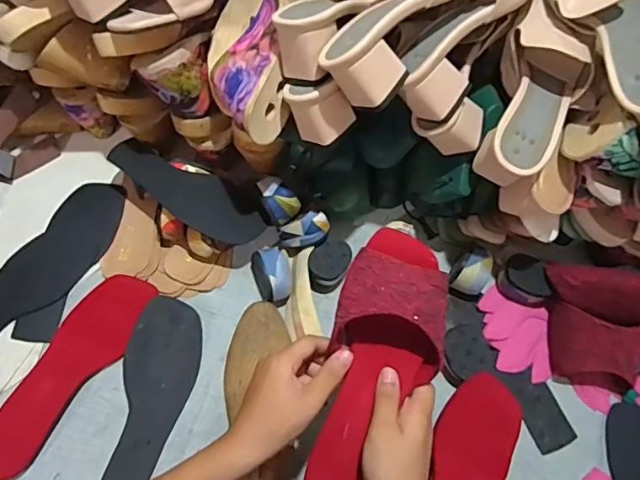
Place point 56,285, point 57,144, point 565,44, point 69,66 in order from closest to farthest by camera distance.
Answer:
point 565,44 < point 69,66 < point 56,285 < point 57,144

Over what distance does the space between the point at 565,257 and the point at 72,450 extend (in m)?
0.63

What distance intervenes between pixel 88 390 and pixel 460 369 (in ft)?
1.35

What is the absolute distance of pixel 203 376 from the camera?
57.7 centimetres

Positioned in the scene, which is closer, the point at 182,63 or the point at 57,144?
the point at 182,63

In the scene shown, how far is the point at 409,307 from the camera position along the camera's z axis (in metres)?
0.41

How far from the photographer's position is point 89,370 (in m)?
0.56

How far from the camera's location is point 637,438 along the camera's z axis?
596mm

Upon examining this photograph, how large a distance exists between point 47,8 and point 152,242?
0.912 ft

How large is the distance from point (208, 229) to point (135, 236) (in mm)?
98

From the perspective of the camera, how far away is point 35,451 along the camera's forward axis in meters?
0.53

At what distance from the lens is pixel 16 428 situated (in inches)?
20.83

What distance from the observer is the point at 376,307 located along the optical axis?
1.348 feet

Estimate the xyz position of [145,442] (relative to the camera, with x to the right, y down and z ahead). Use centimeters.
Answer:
(-18.8, 21.6, 54.7)

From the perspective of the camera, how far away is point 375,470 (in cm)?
38.5

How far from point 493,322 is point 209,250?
35.4 centimetres

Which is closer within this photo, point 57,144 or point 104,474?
point 104,474

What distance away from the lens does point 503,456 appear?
546 millimetres

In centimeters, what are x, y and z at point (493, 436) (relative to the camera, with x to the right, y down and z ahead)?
(17.9, 20.4, 54.5)

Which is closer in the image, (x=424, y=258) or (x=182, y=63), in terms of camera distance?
(x=424, y=258)

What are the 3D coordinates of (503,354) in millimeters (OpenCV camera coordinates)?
(216, 135, 619)

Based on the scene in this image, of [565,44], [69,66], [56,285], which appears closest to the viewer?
[565,44]

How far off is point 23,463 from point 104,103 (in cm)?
39.6
